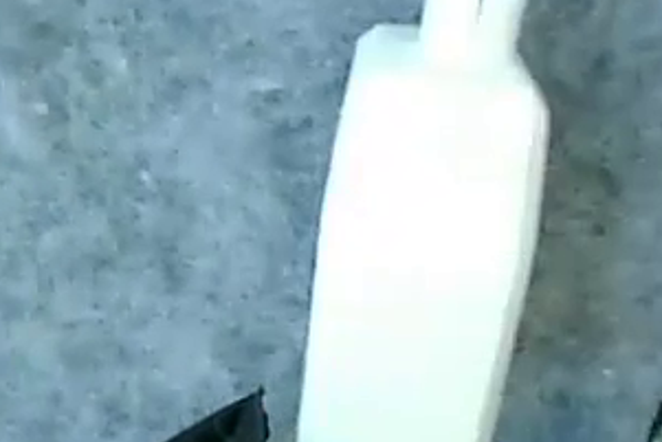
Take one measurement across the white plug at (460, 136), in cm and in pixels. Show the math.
True size ≈ 2.1 cm
Edge pixels: (340, 120), (549, 148)
Size in the image = √((549 − 340)² + (148 − 120)²) = 211 px
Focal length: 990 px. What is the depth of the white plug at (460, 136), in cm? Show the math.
Distance = focal length × true size / size in the image = 990 × 2.1 / 211 = 9.9 cm
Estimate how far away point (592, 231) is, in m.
0.124
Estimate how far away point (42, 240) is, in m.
0.132
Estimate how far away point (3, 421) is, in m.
0.145
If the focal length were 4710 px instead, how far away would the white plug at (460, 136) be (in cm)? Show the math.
Distance = focal length × true size / size in the image = 4710 × 2.1 / 211 = 46.9 cm
